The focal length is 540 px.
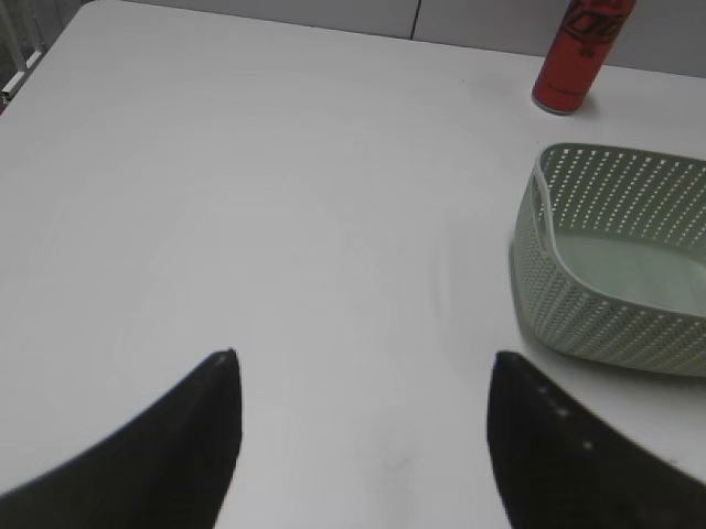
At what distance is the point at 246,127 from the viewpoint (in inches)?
21.37

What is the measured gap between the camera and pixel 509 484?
0.10 metres

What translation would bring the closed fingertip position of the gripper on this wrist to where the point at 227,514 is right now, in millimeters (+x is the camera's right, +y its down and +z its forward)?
(-76, 120, 194)

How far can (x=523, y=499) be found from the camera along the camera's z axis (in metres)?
0.10

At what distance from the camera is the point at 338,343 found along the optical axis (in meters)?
0.39

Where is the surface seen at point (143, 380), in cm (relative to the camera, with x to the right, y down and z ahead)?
(-14.1, 8.7, 36.1)

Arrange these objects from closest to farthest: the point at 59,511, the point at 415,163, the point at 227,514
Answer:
the point at 59,511, the point at 227,514, the point at 415,163

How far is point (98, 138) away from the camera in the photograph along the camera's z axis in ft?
1.68

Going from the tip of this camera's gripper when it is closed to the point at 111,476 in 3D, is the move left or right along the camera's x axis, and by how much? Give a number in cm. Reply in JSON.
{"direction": "left", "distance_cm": 3.3}

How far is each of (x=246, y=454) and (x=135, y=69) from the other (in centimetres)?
44.1

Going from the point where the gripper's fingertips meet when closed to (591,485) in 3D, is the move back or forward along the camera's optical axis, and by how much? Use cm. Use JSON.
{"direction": "back", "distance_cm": 4.8}

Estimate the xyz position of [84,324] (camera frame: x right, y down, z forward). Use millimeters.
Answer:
(-191, 53, 384)

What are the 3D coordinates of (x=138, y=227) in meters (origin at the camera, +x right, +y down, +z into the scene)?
(-0.179, -0.018, 0.446)

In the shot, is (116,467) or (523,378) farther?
(523,378)

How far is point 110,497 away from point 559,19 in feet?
2.34

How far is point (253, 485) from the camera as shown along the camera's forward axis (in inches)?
12.82

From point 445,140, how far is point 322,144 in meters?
0.13

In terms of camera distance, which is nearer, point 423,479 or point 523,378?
point 523,378

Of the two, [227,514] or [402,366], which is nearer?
[227,514]

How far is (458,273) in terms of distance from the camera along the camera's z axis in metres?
0.45

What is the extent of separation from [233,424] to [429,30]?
2.127 feet

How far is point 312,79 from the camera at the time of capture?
0.61 metres

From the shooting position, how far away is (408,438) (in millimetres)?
353

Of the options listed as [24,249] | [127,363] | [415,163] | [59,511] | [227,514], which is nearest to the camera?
[59,511]

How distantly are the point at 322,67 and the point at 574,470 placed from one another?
60.1 centimetres

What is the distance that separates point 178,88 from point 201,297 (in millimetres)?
272

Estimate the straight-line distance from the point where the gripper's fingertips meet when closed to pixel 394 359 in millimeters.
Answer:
274
